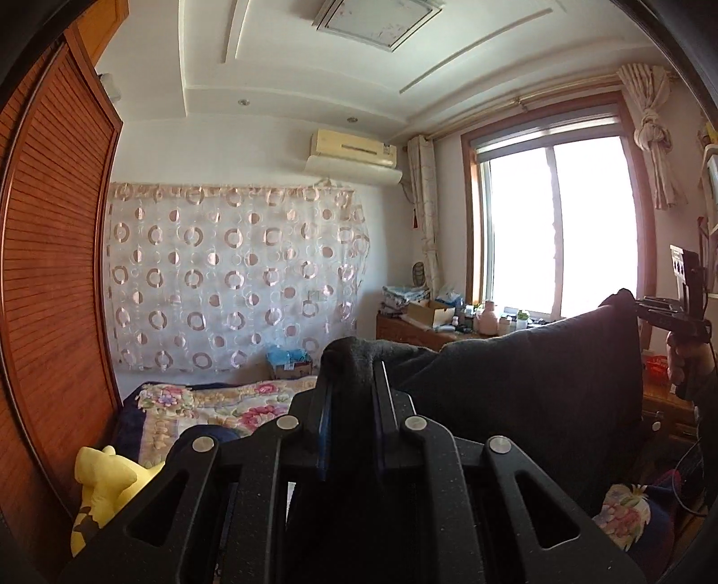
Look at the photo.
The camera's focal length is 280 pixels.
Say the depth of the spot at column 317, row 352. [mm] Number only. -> 2303
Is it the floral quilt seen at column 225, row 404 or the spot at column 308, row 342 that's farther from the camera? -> spot at column 308, row 342
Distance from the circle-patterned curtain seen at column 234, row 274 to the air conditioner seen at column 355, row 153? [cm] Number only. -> 140.2
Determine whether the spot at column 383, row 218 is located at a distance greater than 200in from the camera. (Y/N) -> N
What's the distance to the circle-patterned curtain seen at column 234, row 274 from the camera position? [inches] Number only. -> 76.6
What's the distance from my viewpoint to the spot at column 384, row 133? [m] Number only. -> 2.320
